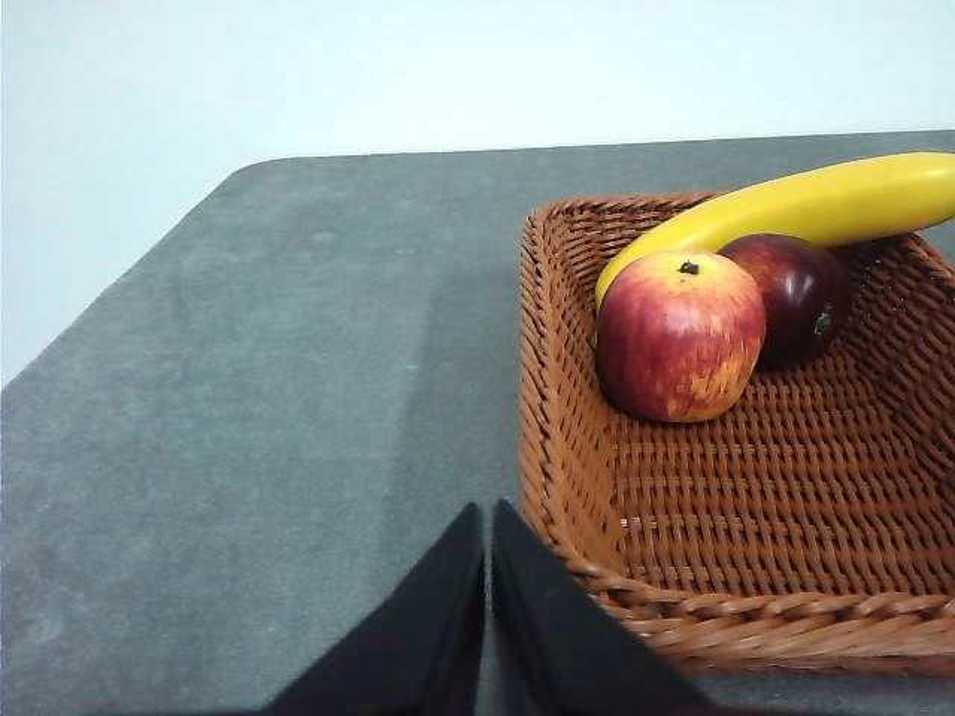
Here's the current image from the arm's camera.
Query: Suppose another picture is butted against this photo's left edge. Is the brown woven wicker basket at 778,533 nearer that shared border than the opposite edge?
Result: no
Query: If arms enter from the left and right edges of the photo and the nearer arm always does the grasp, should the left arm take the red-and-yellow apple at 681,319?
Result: no
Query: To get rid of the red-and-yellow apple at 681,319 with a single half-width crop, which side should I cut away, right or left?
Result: right
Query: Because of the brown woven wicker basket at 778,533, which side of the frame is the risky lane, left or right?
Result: right
